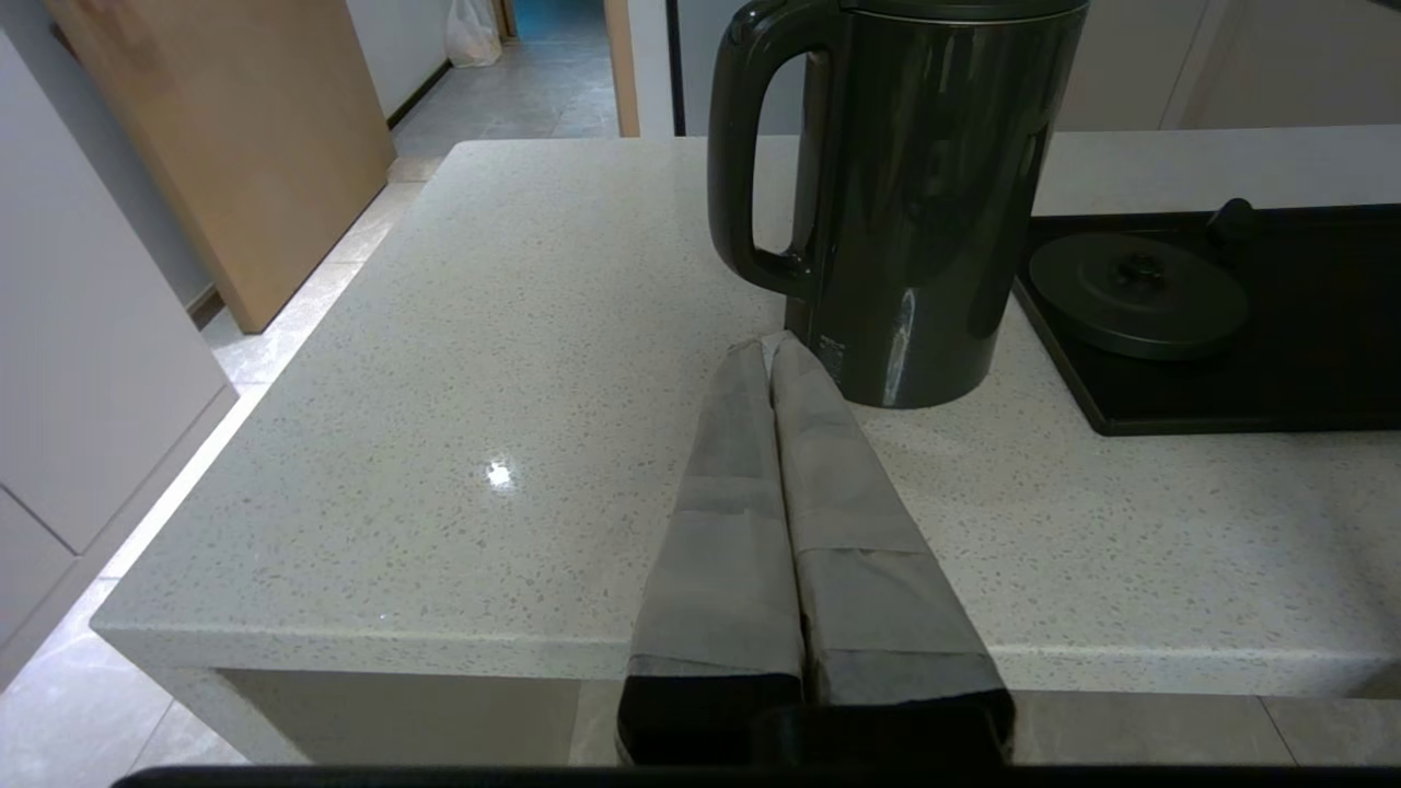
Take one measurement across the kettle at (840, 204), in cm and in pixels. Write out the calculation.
True span ≈ 16.9 cm
Edges: (708, 204), (1031, 204)
Span in pixels = 1031 − 708 = 323 px
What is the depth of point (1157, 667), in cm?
32.7
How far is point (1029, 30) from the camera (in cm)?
30.0
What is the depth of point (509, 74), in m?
3.000
